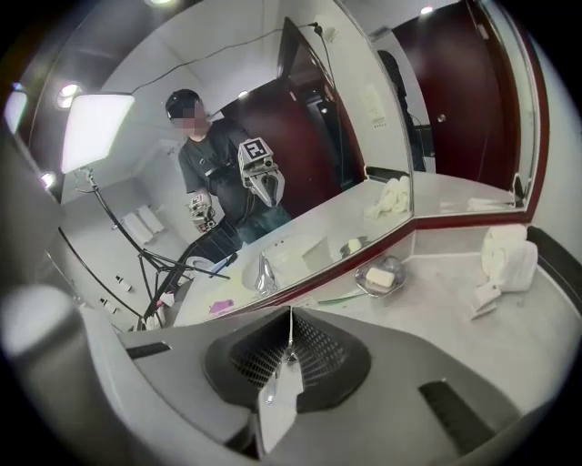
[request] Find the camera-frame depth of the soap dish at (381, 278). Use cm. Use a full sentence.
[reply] The estimated depth of the soap dish at (381, 278) from the camera is 24.9 cm.
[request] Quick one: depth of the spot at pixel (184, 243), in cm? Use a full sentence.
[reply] The distance from the camera to the spot at pixel (184, 243) is 161.5 cm.
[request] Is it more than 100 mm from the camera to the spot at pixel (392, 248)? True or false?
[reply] True
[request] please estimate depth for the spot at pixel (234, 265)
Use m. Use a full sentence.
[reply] The distance between the lens and the spot at pixel (234, 265) is 0.764 m.
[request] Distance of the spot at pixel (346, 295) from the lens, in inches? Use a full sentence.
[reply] The distance from the camera to the spot at pixel (346, 295) is 13.6 in.
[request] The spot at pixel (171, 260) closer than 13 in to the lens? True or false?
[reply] False
